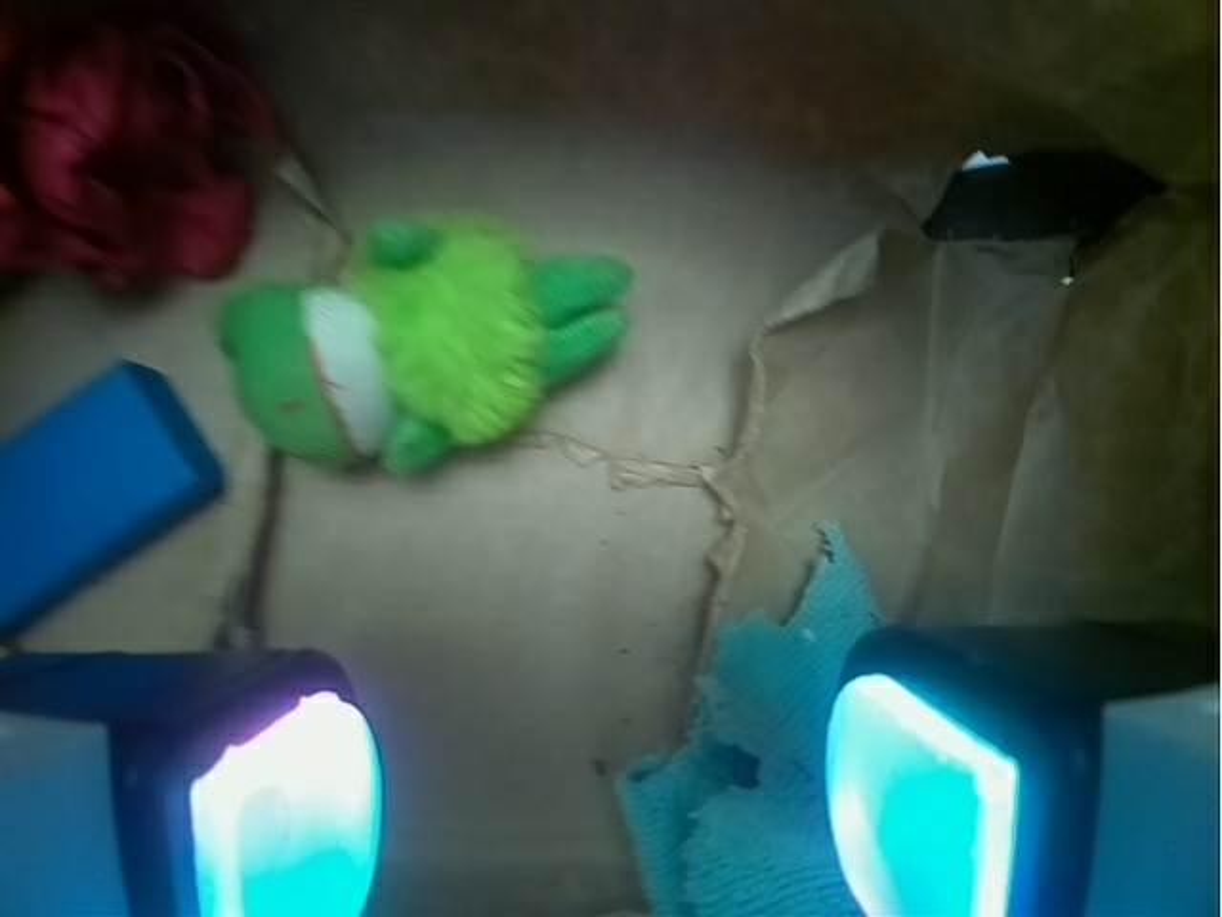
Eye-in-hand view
<question>Which direction word would mislead someone about where the green plush toy is relative to the blue block seen at <111, 467>, right or left?</question>
<answer>left</answer>
<question>True or false: from the camera, it is false that the green plush toy is left of the blue block seen at <111, 467>?</question>
<answer>true</answer>
